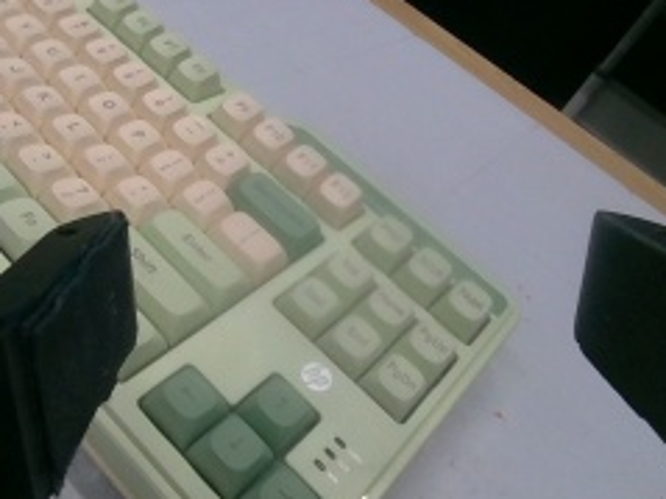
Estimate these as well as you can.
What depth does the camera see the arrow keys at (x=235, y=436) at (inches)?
6.5 in
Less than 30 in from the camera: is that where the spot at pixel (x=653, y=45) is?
no
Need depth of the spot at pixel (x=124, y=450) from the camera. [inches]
6.3 in
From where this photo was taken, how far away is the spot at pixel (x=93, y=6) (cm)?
27.0 cm
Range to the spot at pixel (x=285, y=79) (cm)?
35.9 cm
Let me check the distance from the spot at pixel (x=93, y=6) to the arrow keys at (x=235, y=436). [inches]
8.3 in
